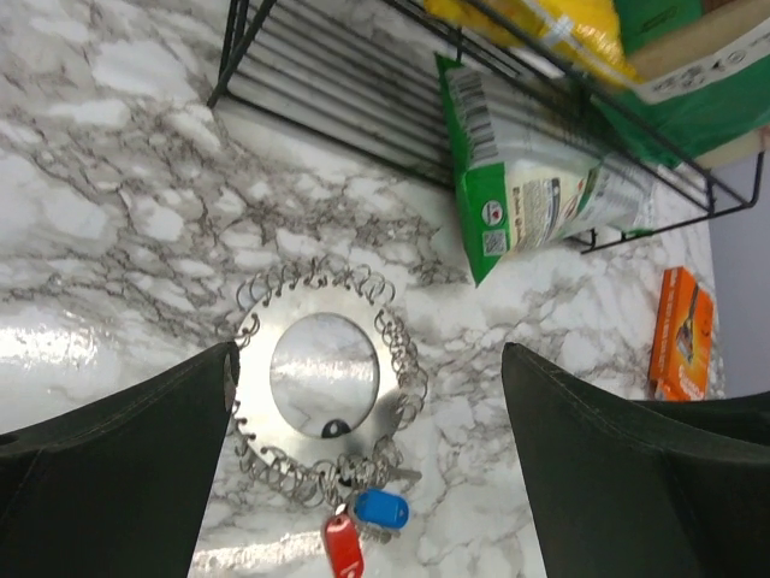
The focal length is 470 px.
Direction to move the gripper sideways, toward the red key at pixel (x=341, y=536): left.
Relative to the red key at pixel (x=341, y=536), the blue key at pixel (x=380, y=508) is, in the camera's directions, 1 inch right, 0 inches up and 1 inch forward.
